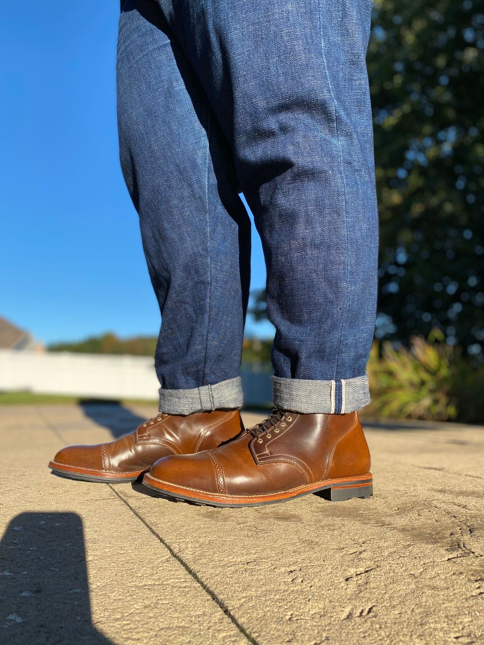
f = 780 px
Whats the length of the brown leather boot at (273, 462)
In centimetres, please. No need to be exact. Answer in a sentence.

It measures roughly 30 cm.

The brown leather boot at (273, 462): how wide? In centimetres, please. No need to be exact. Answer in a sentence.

I'd put it at 11 cm.

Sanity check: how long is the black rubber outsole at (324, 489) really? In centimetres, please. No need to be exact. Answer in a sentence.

It's about 30 cm long.

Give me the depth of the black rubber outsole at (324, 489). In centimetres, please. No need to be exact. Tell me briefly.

Approximately 106 cm.

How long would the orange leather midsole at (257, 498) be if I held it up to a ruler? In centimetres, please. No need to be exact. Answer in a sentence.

I'd say 29 cm.

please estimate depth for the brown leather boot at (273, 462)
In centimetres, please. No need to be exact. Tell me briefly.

102 cm or so.

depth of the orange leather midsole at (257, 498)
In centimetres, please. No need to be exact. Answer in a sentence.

That's 100 cm.

